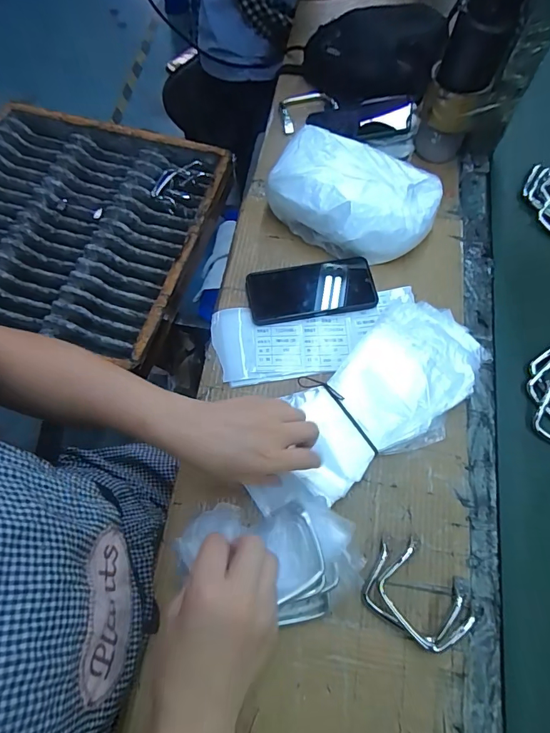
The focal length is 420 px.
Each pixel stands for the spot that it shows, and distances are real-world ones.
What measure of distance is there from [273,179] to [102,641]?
0.536 metres

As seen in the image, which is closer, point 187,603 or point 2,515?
point 2,515

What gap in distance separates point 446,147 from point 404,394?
0.437 metres

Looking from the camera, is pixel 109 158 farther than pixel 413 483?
Yes

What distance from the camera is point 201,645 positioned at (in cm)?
25.7

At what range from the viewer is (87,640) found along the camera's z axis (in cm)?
26.7

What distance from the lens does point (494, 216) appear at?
63.4 centimetres

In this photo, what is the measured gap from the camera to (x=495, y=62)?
55.4cm

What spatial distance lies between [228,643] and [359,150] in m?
0.573

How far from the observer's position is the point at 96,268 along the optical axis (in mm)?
826

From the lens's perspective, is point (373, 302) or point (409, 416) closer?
point (409, 416)

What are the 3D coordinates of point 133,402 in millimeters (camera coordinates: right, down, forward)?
(-125, 33, 370)

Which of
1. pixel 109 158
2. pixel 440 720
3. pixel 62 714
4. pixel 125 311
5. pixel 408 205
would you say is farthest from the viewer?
pixel 109 158

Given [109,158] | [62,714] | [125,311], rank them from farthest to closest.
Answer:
1. [109,158]
2. [125,311]
3. [62,714]

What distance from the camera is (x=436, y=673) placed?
0.388m

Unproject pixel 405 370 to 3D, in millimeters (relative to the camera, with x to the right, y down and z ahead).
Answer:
(149, 7, 482)

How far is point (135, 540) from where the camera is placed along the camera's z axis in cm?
42.1

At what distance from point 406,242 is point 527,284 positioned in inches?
7.21

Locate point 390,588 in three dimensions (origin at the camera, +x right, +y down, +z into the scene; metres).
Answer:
(0.119, 0.230, 0.420)

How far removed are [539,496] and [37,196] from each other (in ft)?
3.395

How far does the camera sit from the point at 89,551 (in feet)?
0.982

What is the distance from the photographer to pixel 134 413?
0.368m

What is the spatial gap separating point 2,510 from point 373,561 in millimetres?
340
